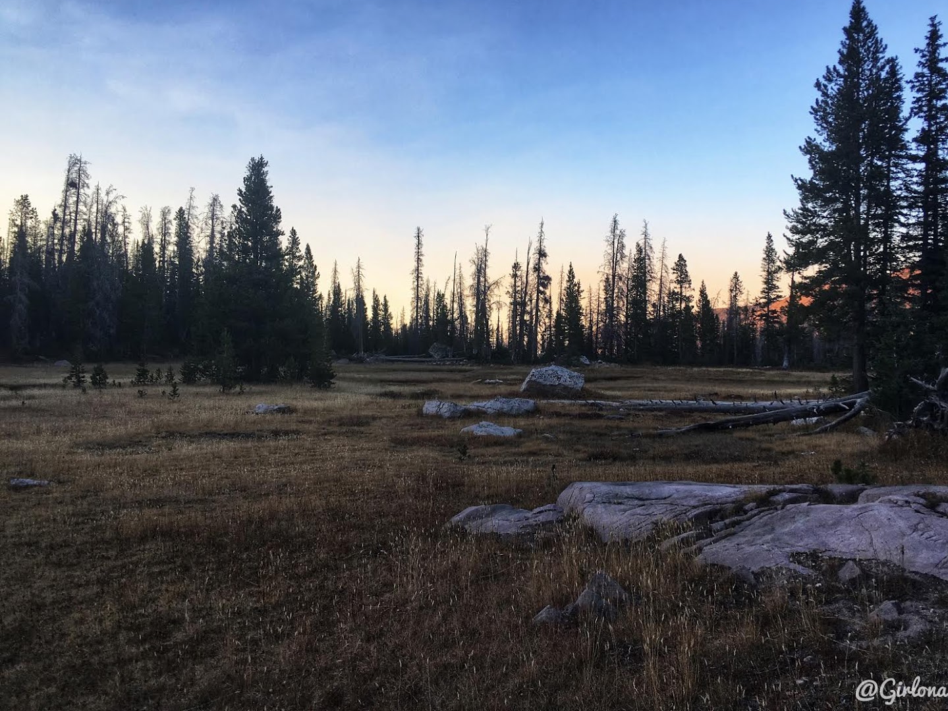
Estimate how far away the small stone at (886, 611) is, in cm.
416.4
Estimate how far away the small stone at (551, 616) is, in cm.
483.2
